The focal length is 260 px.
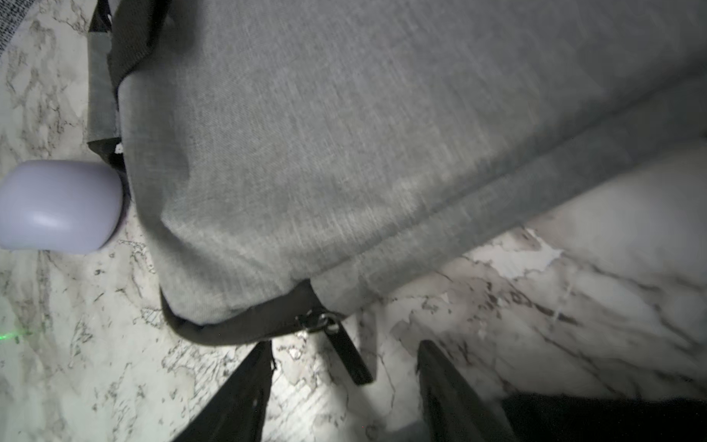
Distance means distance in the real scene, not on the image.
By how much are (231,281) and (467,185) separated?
0.332ft

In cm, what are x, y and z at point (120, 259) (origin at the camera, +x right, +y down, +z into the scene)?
(-15.0, 2.3, 16.3)

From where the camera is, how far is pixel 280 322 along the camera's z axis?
103 millimetres

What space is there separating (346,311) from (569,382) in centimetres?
7.3

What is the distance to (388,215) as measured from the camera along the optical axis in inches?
3.63

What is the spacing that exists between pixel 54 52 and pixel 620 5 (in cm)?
41.8

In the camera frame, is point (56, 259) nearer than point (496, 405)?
No

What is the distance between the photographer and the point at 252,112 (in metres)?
0.112

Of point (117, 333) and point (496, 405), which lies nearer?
point (496, 405)

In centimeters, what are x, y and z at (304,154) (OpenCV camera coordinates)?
(-1.9, -2.4, 9.9)

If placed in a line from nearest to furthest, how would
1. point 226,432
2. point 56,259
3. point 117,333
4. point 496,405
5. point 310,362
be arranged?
1. point 226,432
2. point 496,405
3. point 310,362
4. point 117,333
5. point 56,259

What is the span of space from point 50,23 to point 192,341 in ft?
1.194

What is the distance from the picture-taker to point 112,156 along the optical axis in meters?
0.168

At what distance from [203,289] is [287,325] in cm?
4.3

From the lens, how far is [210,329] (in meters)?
0.117

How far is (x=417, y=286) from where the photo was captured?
99 mm

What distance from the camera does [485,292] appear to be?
0.302 feet

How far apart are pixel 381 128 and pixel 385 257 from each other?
0.142 feet

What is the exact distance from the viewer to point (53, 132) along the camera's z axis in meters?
0.218

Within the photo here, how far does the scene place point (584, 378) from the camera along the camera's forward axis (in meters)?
0.080

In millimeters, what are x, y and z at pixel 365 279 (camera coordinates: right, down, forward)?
(4, 20, 98)

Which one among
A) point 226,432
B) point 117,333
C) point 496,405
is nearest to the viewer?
point 226,432

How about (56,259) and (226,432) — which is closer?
(226,432)
